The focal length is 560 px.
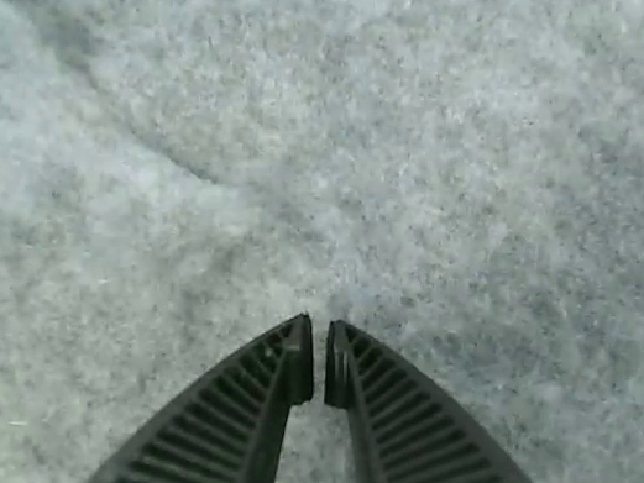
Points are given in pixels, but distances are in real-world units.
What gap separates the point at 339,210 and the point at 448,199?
0.094 ft

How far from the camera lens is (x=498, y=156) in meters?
0.145

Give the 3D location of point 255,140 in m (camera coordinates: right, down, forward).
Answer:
(-0.017, -0.026, 0.144)

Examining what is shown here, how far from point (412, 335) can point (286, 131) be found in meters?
0.061

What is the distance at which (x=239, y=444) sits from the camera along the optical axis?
9.2 centimetres

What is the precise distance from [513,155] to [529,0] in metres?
0.044

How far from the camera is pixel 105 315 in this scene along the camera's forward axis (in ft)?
0.454

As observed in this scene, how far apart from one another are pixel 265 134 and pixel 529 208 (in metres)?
0.072

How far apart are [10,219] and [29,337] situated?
29 mm

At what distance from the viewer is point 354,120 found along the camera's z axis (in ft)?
0.477

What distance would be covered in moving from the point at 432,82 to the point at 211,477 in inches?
4.31

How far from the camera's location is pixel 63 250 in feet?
0.455

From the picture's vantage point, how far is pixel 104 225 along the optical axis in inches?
5.44

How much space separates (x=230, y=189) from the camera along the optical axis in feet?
0.464

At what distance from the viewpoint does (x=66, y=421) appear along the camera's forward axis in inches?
5.40

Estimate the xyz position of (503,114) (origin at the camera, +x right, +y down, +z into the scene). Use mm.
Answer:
(49, -34, 147)

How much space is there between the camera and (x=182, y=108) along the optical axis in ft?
0.474

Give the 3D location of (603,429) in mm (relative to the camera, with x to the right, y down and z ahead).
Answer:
(72, 48, 138)
